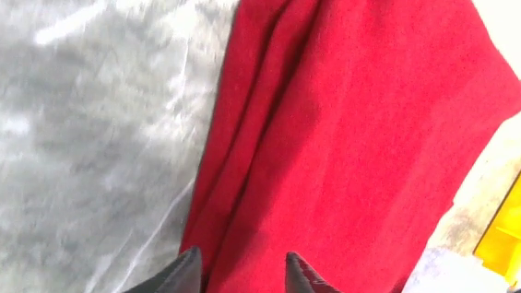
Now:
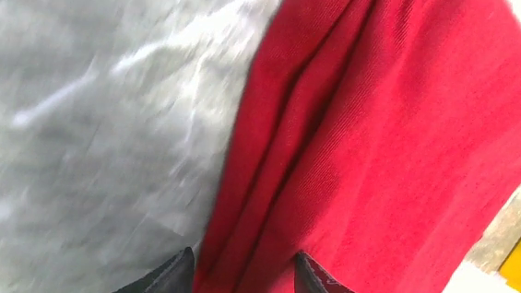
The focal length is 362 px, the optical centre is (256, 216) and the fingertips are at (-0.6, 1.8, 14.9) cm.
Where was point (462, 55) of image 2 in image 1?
[414, 6]
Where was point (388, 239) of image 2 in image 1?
[364, 190]
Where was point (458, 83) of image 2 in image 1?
[414, 34]
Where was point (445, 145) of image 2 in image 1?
[409, 96]
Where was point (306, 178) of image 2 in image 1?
[286, 119]
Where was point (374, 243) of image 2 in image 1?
[352, 193]
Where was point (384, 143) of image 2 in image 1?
[354, 89]
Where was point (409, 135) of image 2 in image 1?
[376, 83]
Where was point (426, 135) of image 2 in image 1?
[391, 85]
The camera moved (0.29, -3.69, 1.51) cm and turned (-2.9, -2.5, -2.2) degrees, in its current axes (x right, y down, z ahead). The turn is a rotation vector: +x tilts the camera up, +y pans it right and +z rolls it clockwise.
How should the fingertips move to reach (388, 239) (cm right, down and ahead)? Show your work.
Match in image 1: (364, 190)
Lens distortion: small
Without the rotation = (364, 190) rotated by (2.9, 2.5, 2.2) degrees = (383, 176)
Parallax in y = 176 - 239 = -63 px
Pixels from centre = 176 - 216 = -40 px
Depth = (focal length * move down - pixels from centre * move ahead) / parallax = (362 * (-3.69) - (-40) * 1.51) / (-63) = (-1335.78 - (-60.4)) / (-63) = -1275.38 / (-63) = 20.2 cm
Right of the camera = (x - centre x) * depth / focal length = (388 - 256) * 20.2 / 362 = 7.4 cm
Down from the camera = (y - centre y) * depth / focal length = (239 - 216) * 20.2 / 362 = 1.3 cm
From the fingertips = (right, down, depth) - fingertips = (7.4, 1.3, 20.2) - (-0.6, 1.8, 14.9) = (8.0, -0.5, 5.3) cm
Is that point where the fingertips would close? no
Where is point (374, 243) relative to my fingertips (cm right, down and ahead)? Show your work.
Match in image 1: (352, 193)
Lens distortion: small
Without the rotation = (352, 193) rotated by (2.9, 2.5, 2.2) degrees = (371, 178)
Parallax in y = 178 - 243 = -65 px
Pixels from centre = 178 - 216 = -38 px
Depth = (focal length * move down - pixels from centre * move ahead) / parallax = (362 * (-3.69) - (-38) * 1.51) / (-65) = (-1335.78 - (-57.38)) / (-65) = -1278.4 / (-65) = 19.7 cm
Right of the camera = (x - centre x) * depth / focal length = (374 - 256) * 19.7 / 362 = 6.4 cm
Down from the camera = (y - centre y) * depth / focal length = (243 - 216) * 19.7 / 362 = 1.5 cm
From the fingertips = (right, down, depth) - fingertips = (6.4, 1.5, 19.7) - (-0.6, 1.8, 14.9) = (7.0, -0.3, 4.8) cm
Is that point where the fingertips would close? no
